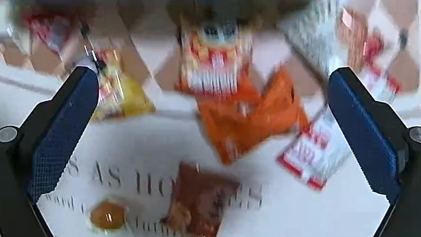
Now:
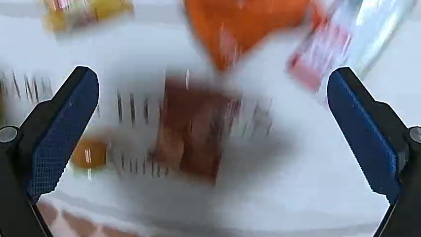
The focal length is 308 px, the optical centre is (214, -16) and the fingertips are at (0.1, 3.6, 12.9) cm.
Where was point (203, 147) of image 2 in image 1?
[207, 219]
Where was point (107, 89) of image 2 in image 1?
[129, 168]
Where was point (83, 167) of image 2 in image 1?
[102, 227]
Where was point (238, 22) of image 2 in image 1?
[241, 127]
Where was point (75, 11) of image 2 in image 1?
[107, 107]
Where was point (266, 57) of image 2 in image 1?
[261, 154]
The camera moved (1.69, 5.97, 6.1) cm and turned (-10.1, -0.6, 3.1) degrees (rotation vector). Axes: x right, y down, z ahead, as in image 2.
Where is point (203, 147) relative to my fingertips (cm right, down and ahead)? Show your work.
Match in image 1: (207, 219)
Lens distortion: too large to triangulate
Depth ≈ 24.7 cm
Right of the camera ≈ -1.0 cm
Down from the camera ≈ 14.5 cm
Offset = (right, down, depth) − fingertips = (-1.0, 14.5, 24.7) − (0.1, 3.6, 12.9) = (-1.1, 10.9, 11.8) cm
Would closing now pinch that exact spot? no
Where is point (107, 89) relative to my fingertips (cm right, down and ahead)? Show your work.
Match in image 1: (129, 168)
Lens distortion: too large to triangulate
Depth ≈ 26.2 cm
Right of the camera ≈ -9.9 cm
Down from the camera ≈ 9.7 cm
Offset = (right, down, depth) − fingertips = (-9.9, 9.7, 26.2) − (0.1, 3.6, 12.9) = (-10.0, 6.1, 13.3) cm
Would closing now pinch that exact spot? no
